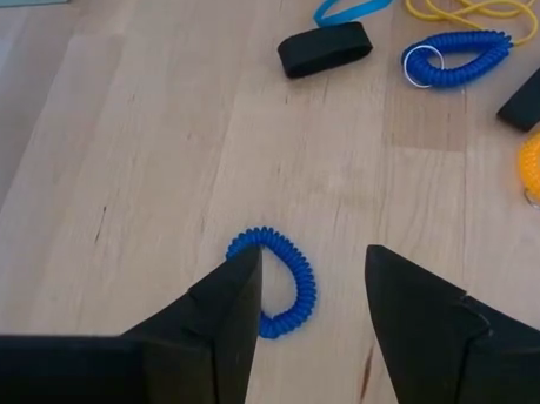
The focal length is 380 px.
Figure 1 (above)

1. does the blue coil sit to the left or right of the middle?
right
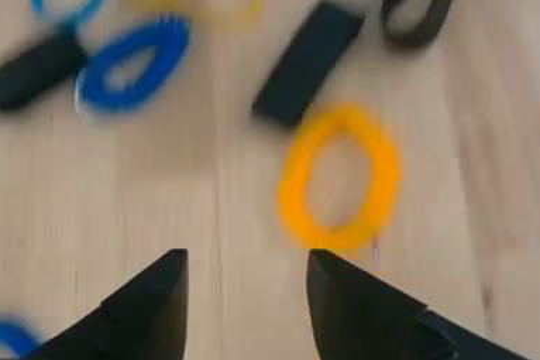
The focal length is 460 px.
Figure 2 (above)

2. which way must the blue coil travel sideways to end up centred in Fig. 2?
right
